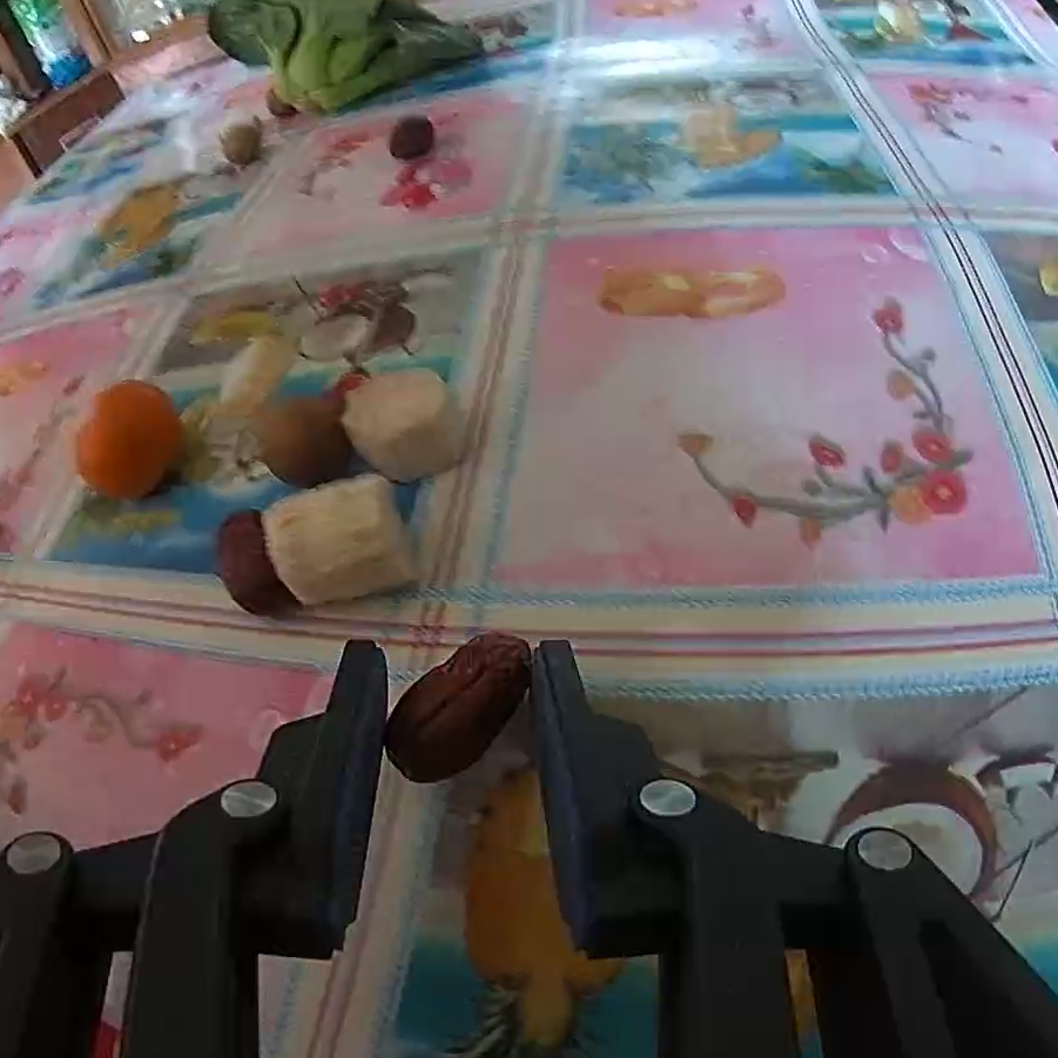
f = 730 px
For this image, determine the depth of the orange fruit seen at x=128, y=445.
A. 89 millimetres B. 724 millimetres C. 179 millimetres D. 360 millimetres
C
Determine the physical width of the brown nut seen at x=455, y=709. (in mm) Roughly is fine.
16 millimetres
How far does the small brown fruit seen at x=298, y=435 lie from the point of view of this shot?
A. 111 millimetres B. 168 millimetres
B
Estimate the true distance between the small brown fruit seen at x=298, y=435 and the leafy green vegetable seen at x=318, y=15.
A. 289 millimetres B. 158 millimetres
A
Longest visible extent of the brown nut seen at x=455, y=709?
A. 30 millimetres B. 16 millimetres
A
